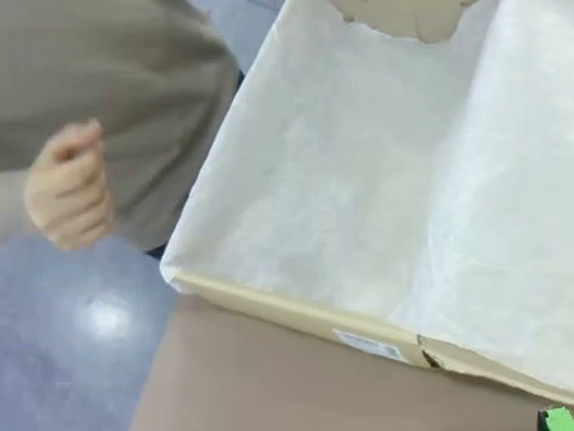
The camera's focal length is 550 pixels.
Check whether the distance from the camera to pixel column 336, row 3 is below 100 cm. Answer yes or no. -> yes
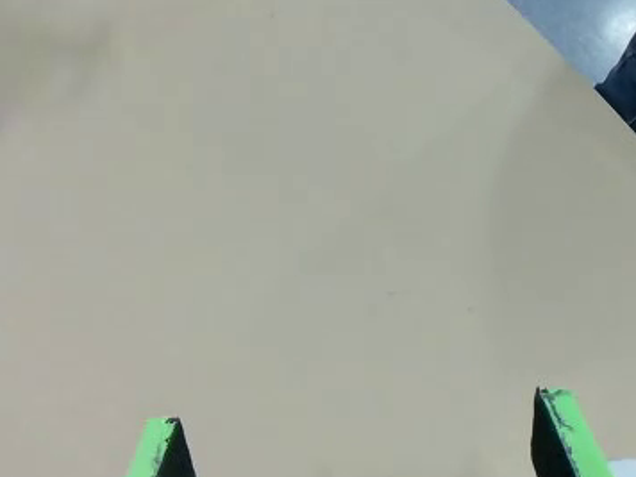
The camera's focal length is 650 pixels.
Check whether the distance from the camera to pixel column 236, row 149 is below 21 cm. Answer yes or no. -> no
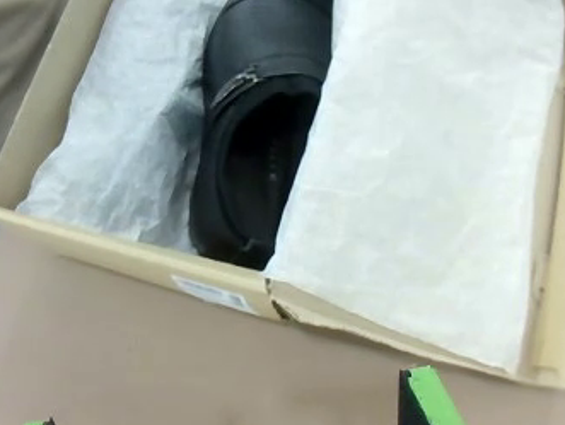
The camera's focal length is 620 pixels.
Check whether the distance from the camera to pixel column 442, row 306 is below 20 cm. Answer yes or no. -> no
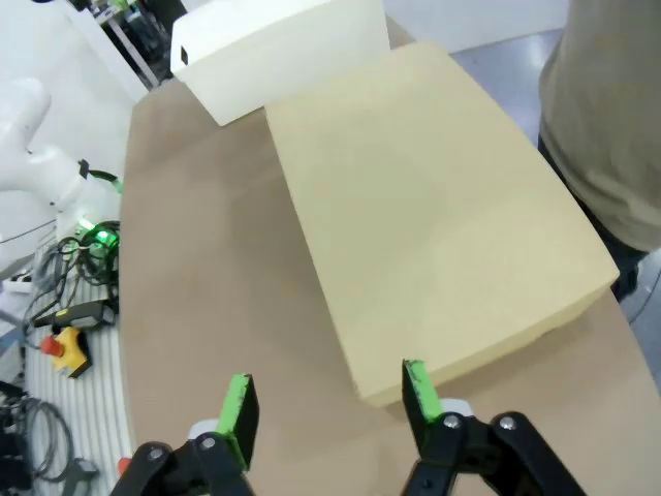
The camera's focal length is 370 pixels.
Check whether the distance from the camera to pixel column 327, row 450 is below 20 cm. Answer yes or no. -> no
